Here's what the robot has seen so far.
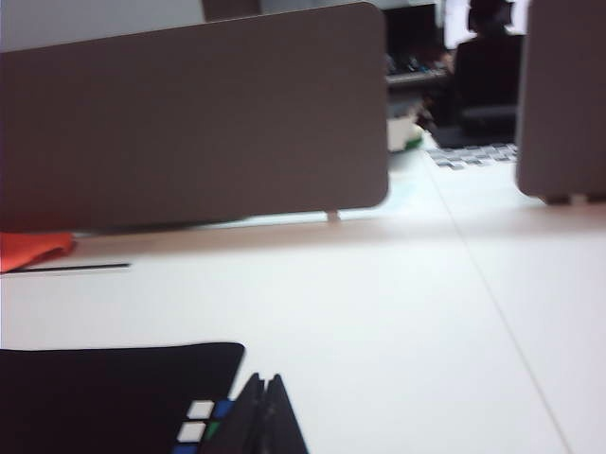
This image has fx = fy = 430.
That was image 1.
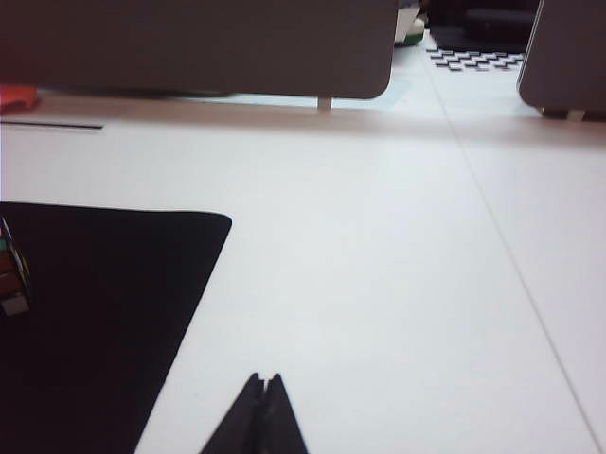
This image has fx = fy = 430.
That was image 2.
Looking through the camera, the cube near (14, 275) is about 12 in away.
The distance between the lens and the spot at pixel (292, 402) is 11 in.
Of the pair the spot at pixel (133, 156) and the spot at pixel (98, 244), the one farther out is the spot at pixel (133, 156).
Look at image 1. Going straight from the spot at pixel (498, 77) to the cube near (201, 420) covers 109 in.
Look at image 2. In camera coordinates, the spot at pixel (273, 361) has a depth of 12 in.
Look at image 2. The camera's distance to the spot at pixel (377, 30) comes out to 25 in.
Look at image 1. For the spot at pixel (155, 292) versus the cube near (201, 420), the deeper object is the spot at pixel (155, 292).
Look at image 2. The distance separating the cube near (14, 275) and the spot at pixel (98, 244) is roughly 4 in.
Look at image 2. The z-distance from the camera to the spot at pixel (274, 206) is 18 in.
